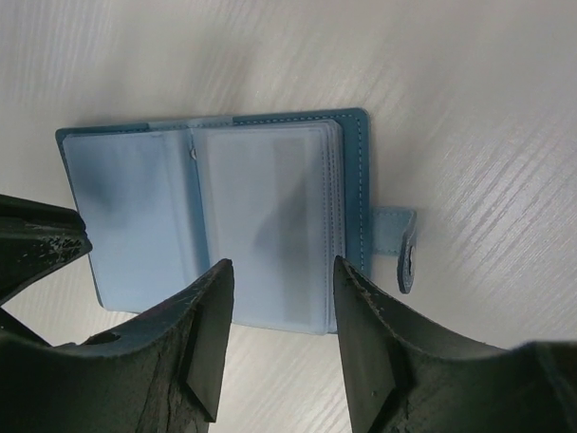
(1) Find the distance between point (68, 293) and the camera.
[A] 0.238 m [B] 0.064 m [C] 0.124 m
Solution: A
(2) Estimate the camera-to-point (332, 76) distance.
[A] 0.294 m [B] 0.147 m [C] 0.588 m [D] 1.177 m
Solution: B
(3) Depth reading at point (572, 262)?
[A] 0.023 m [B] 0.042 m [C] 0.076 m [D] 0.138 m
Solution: D
